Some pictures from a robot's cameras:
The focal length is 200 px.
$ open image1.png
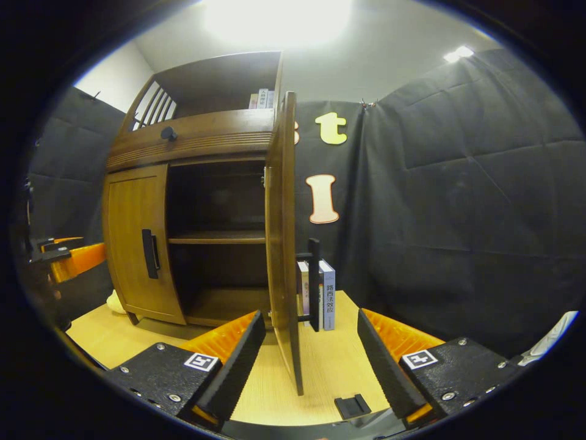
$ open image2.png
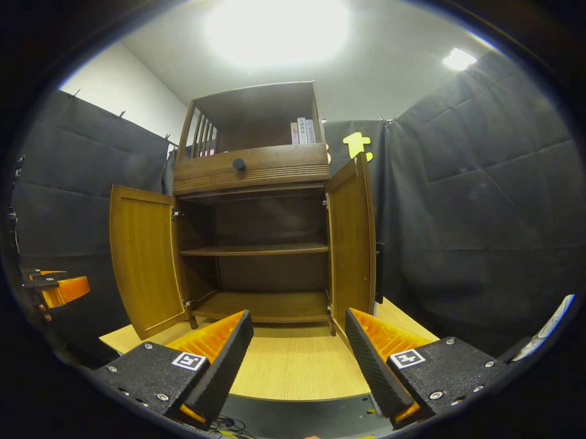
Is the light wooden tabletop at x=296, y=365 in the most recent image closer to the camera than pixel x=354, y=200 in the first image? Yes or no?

Yes

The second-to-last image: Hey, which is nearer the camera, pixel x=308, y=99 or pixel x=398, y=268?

Pixel x=398, y=268

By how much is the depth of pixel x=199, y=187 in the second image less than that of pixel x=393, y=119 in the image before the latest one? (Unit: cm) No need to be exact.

19 centimetres

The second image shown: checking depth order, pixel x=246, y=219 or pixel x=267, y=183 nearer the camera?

Pixel x=267, y=183

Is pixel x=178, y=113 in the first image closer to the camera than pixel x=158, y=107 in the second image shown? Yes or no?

Yes

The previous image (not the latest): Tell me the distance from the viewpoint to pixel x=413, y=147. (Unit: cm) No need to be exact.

68 centimetres

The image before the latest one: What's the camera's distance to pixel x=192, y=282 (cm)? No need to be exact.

68 centimetres

